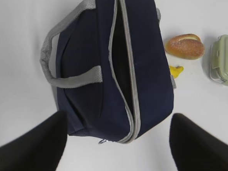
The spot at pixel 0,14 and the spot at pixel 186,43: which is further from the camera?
spot at pixel 186,43
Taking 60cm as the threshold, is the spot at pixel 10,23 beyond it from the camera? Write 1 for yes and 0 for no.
0
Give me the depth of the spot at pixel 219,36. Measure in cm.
51.7
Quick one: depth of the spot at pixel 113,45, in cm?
21.2
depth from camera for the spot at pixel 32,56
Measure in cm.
39.6
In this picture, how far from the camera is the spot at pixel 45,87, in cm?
38.7
